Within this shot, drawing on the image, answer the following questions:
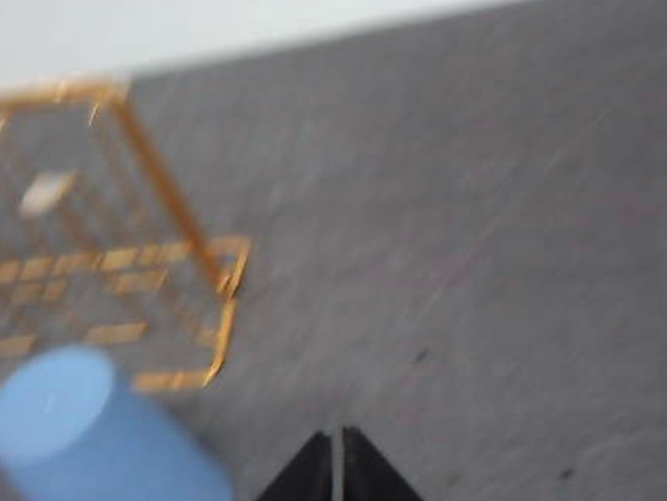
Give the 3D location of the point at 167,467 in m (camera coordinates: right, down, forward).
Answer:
(-0.075, 0.098, 0.309)

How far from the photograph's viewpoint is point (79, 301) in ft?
1.670

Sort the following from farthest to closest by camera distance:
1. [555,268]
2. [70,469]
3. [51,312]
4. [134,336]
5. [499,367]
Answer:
[51,312]
[134,336]
[555,268]
[499,367]
[70,469]

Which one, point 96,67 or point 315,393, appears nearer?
point 315,393

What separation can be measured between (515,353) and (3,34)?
27.37 inches

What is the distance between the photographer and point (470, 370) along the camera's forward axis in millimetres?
382

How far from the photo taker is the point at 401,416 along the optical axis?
370 millimetres

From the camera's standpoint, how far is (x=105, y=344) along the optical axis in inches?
18.41

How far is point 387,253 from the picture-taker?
46.8 cm

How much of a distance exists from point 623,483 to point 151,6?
658 mm

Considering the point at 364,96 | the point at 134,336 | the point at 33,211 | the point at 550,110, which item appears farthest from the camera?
the point at 364,96

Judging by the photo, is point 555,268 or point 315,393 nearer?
point 315,393

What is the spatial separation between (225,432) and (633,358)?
0.737 feet

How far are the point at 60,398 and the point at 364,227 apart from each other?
25.9 centimetres

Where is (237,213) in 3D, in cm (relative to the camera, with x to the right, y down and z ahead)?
(-7.4, -2.9, 54.3)

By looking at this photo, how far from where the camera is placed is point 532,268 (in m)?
0.426

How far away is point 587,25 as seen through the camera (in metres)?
0.627

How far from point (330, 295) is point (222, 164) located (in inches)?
7.99

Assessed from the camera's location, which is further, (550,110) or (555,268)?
(550,110)

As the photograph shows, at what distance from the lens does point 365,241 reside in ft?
1.586

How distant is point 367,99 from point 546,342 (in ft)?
1.033

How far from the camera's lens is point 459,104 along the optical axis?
1.909ft

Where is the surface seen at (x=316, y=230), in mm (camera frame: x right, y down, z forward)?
(-12, -14, 505)
